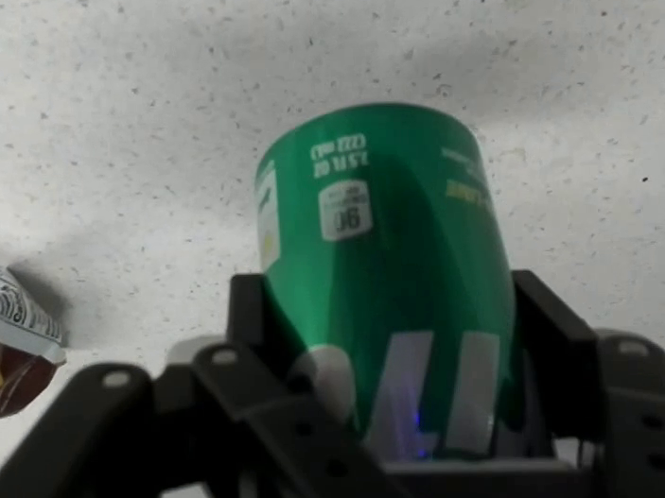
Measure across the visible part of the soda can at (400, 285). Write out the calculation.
Physical size ≈ 4.8 cm
Opposite edges: (281, 316), (506, 258)
Size in the image = √((506 − 281)² + (316 − 258)²) = 232 px
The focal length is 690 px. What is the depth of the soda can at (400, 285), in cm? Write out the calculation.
Depth = focal length × physical size ÷ size in the image = 690 × 4.8 ÷ 232 = 14.3 cm
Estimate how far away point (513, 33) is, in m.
0.243
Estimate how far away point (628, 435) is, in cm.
9.3
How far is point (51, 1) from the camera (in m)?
0.216
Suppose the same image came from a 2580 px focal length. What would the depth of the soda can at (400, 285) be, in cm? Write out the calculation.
Depth = focal length × physical size ÷ size in the image = 2580 × 4.8 ÷ 232 = 53.4 cm
